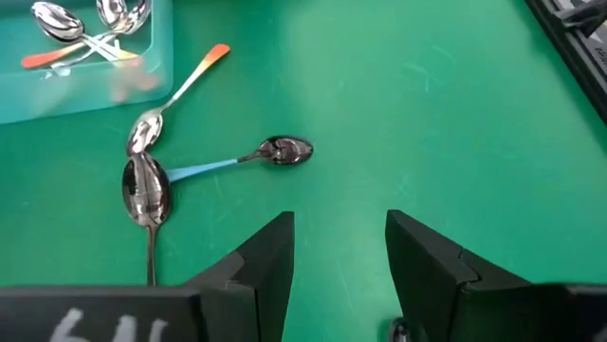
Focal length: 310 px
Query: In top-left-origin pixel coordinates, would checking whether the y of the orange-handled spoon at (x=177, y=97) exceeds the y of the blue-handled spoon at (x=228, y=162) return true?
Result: No.
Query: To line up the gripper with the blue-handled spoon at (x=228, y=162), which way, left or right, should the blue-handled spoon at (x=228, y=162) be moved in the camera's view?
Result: Right.
